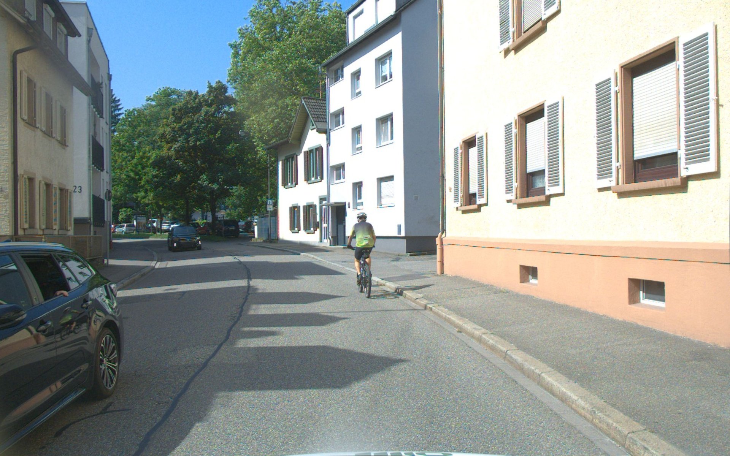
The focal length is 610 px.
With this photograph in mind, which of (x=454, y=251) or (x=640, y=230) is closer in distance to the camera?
(x=640, y=230)

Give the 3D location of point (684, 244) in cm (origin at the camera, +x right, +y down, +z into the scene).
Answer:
(363, 22, 710)

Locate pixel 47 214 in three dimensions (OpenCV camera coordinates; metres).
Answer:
(-10.76, -0.31, 20.42)

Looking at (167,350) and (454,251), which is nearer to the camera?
(167,350)

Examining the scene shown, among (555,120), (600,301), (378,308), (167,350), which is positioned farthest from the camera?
(378,308)

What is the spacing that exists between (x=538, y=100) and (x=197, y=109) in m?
49.0

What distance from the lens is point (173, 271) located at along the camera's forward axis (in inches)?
884

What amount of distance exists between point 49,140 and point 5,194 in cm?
460

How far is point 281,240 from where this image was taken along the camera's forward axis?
144 ft

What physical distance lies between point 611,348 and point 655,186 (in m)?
2.08

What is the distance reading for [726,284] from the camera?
21.0 ft

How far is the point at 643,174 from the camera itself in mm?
8201

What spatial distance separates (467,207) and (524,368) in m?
8.29

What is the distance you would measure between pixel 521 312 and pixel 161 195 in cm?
5755

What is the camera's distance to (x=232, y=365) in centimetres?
680

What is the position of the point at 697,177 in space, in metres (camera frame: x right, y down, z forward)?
(3.68, -0.51, 6.92)

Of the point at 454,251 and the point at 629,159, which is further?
the point at 454,251

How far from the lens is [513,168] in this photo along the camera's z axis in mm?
11969

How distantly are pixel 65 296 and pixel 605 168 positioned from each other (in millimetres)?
7009

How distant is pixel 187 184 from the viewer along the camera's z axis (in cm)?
5618

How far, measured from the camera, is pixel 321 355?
7.28m

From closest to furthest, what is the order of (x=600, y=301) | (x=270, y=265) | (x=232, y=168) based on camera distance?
(x=600, y=301)
(x=270, y=265)
(x=232, y=168)

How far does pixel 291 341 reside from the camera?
322 inches
